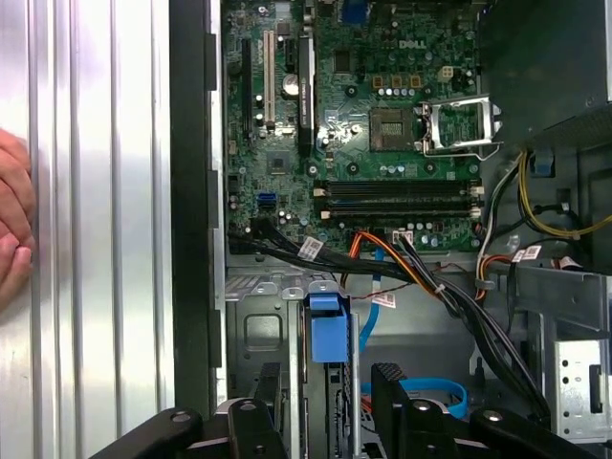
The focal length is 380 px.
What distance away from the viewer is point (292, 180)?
1.201 ft

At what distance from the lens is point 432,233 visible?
36.9 cm

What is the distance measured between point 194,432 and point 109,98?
37.8cm

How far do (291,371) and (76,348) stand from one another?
0.268 metres

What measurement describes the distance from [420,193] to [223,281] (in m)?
0.229

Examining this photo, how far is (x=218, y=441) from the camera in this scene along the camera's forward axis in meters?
0.100

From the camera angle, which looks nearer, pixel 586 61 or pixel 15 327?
pixel 586 61

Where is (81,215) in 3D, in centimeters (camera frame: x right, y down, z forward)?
(-22.2, -1.8, 37.7)

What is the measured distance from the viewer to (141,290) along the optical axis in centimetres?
37.7

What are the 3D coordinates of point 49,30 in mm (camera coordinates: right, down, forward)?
(-258, -206, 380)

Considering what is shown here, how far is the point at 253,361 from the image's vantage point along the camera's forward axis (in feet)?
1.227

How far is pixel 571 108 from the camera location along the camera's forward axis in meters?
0.262

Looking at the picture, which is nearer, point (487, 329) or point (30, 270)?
point (487, 329)

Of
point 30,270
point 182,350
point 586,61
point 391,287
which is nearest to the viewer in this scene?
point 182,350

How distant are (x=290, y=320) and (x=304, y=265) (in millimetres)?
88

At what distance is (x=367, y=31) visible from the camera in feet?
1.223

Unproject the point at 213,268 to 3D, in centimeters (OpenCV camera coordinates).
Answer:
(-5.0, 1.9, 21.0)

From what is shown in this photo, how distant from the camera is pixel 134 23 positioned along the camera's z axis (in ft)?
1.257

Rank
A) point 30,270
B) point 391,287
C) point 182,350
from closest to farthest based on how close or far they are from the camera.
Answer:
point 182,350
point 391,287
point 30,270

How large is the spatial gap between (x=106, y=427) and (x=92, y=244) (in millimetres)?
183

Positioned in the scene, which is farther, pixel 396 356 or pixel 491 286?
pixel 396 356

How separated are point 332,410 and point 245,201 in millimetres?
207

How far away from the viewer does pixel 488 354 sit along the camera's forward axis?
10.60 inches
